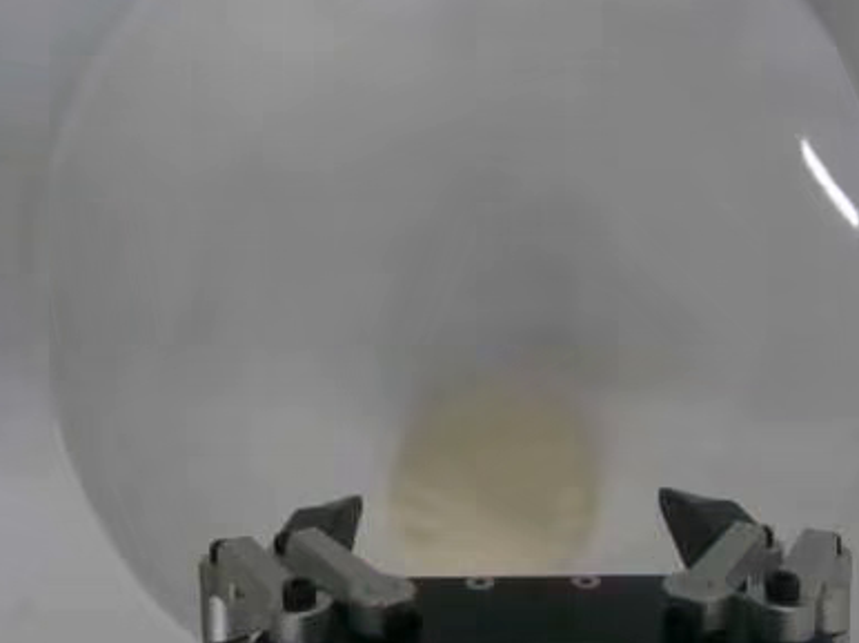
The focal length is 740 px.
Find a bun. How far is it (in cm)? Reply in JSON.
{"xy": [497, 463], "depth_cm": 28.7}
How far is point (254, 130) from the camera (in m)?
0.249
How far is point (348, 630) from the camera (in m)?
0.147
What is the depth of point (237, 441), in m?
0.264
